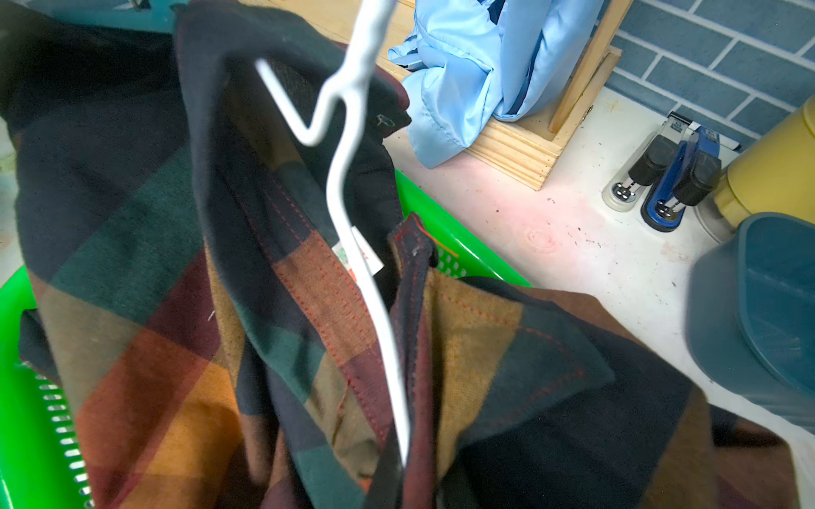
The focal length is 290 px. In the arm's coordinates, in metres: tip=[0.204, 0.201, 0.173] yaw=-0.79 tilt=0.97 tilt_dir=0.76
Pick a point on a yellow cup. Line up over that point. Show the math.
Yellow cup: at (745, 188)
Going straight down, the gripper lands at: (406, 431)
Error right in the picture ≈ 0.342 m
Error up in the picture ≈ 0.206 m
Picture right, in the arm's axes = (cos(yaw), sin(yaw)) = (cos(-0.79), sin(-0.79)) = (0.704, -0.710)
Picture up, in the arm's axes = (-sin(yaw), cos(yaw)) = (0.710, 0.704)
Move = error right * picture right + error up * picture up = 0.342 * (0.704, -0.710) + 0.206 * (0.710, 0.704) = (0.387, -0.098) m
Goal = tip + move = (0.204, 0.201) + (0.387, -0.098) = (0.591, 0.103) m
Length of the move = sqrt(0.387^2 + (-0.098)^2) = 0.399 m
Lined up before the move (within 0.02 m)? 0.399 >= 0.02, so no
